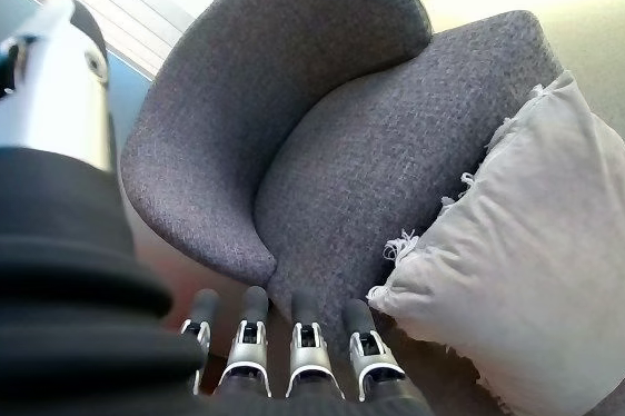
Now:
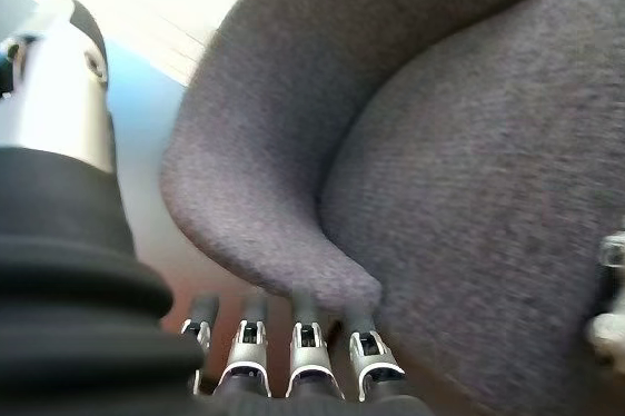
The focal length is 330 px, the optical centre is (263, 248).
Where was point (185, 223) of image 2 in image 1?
[135, 200]
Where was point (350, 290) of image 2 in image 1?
[250, 263]
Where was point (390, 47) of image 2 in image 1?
[319, 77]
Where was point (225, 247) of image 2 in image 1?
[162, 222]
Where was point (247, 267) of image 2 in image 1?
[176, 239]
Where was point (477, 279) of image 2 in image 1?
[321, 260]
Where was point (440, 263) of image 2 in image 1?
[307, 248]
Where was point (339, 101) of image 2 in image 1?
[279, 113]
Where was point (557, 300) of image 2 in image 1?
[353, 275]
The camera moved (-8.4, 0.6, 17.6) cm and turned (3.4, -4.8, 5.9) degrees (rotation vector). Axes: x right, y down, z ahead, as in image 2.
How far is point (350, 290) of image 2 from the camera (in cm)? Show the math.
Match in image 1: (250, 263)
Lens distortion: small
With the camera's turn undone = (250, 263) rotated by (-3.4, 4.8, -5.9) degrees = (280, 283)
Parallax in x = 280 - 350 = -70 px
Pixels from centre = 280 - 263 = 17 px
Depth = (focal length * move right - pixels from centre * move ahead) / parallax = (330 * (-8.4) - 17 * 17.6) / (-70) = (-2772 - 299.2) / (-70) = -3071.2 / (-70) = 43.9 cm
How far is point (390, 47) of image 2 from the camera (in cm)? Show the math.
Match in image 1: (319, 77)
Lens distortion: small
With the camera's turn undone = (319, 77) rotated by (-3.4, 4.8, -5.9) degrees = (329, 93)
Parallax in x = 329 - 390 = -61 px
Pixels from centre = 329 - 263 = 66 px
Depth = (focal length * move right - pixels from centre * move ahead) / parallax = (330 * (-8.4) - 66 * 17.6) / (-61) = (-2772 - 1161.6) / (-61) = -3933.6 / (-61) = 64.5 cm
